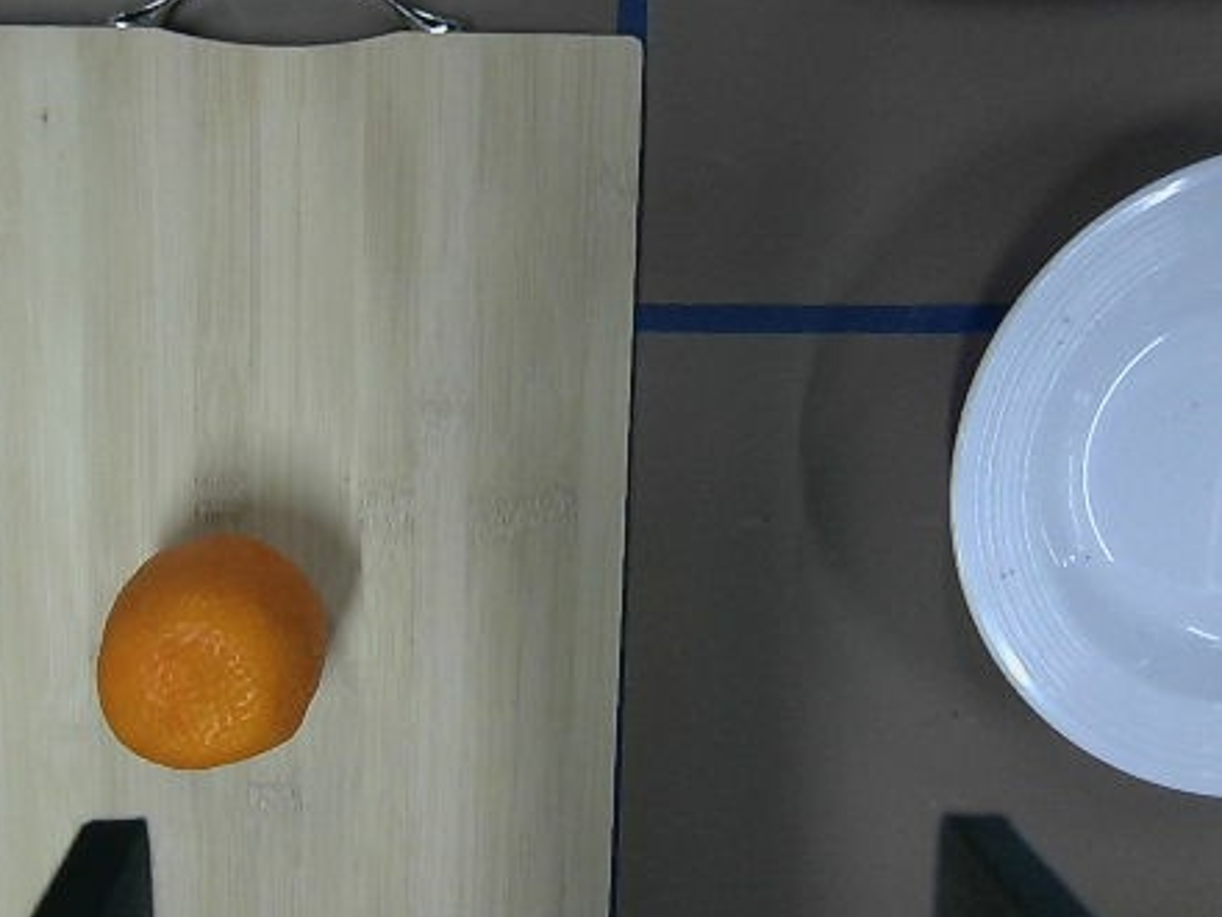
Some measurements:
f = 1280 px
Can you tell whether the orange is broader than 3 cm? (yes/no)

Yes

What is the distance between the camera and the orange?

39.1 cm

